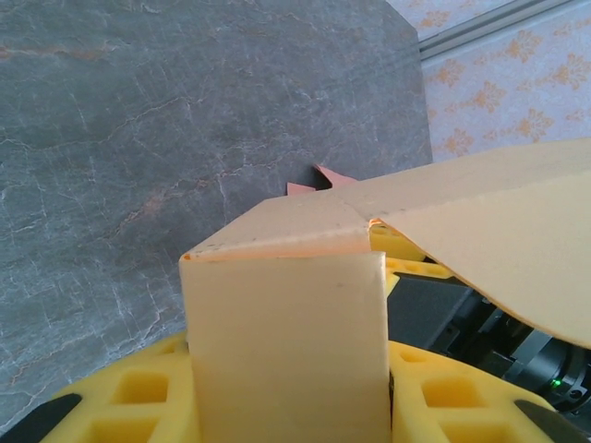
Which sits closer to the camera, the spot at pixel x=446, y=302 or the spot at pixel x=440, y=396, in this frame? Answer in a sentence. Depth-wise, of the spot at pixel x=446, y=302 and the spot at pixel x=440, y=396, the nearer is the spot at pixel x=440, y=396.
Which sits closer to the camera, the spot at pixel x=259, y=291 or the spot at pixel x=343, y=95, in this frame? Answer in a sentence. Depth-wise, of the spot at pixel x=259, y=291 and the spot at pixel x=343, y=95, the nearer is the spot at pixel x=259, y=291.
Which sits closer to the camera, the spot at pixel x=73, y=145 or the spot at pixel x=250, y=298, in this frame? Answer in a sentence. Depth-wise, of the spot at pixel x=73, y=145 and the spot at pixel x=250, y=298, the nearer is the spot at pixel x=250, y=298.
